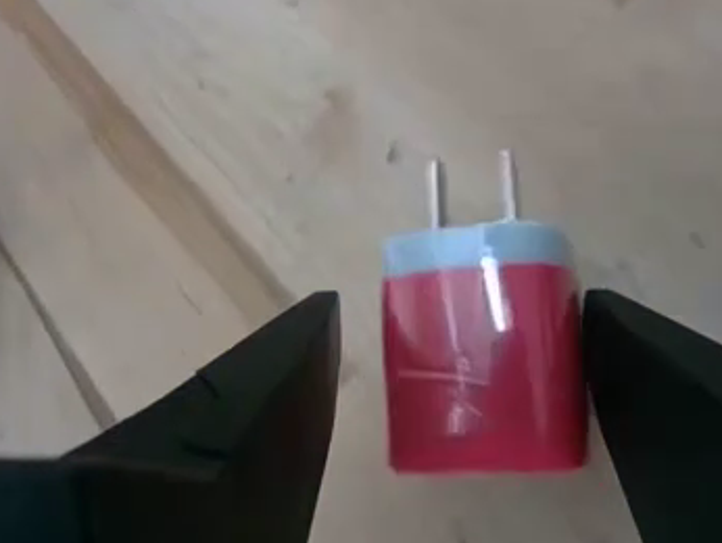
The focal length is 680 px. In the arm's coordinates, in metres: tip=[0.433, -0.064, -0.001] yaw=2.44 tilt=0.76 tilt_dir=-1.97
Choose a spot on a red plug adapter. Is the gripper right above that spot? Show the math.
Red plug adapter: pixel (485, 374)
Where the gripper would land: (466, 314)
Gap right in the image: about 0.006 m
Gap up in the image: about -0.012 m
Image right, in the arm's axes = (cos(yaw), sin(yaw)) = (cos(2.44), sin(2.44)) = (-0.764, 0.645)
Image up, in the arm's axes = (-sin(yaw), cos(yaw)) = (-0.645, -0.764)
Move = gap right * image right + gap up * image up = 0.006 * (-0.764, 0.645) + (-0.012) * (-0.645, -0.764) = (0.003, 0.013) m
Goal = tip + move = (0.433, -0.064) + (0.003, 0.013) = (0.436, -0.051) m
Distance to move = sqrt(0.003^2 + 0.013^2) = 0.013 m
Lined up (within 0.02 m)? 0.013 < 0.02, so yes
